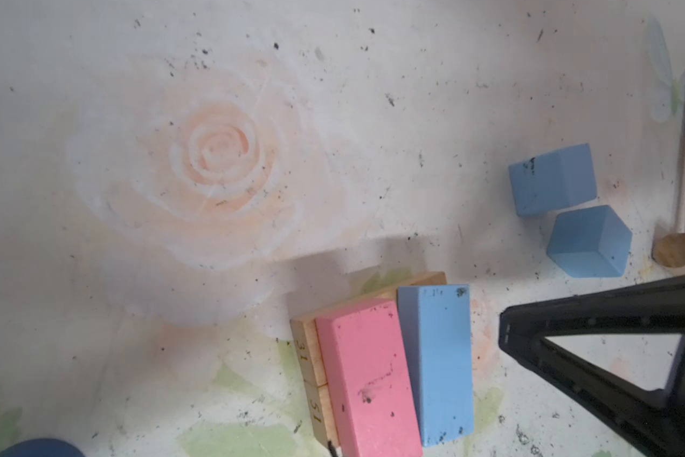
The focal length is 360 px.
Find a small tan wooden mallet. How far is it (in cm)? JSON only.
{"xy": [681, 253], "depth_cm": 27.7}
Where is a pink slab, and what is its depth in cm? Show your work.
Pixel: (361, 336)
Edges: (332, 400), (410, 385)
Size in the image = sqrt((410 - 332)^2 + (400 - 385)^2) = 79 px
True size ≈ 3.1 cm
Distance = focal length * true size / size in the image = 360 * 3.1 / 79 = 14.1 cm
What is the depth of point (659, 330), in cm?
11.7
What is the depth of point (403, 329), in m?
0.152
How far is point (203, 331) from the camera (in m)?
0.135
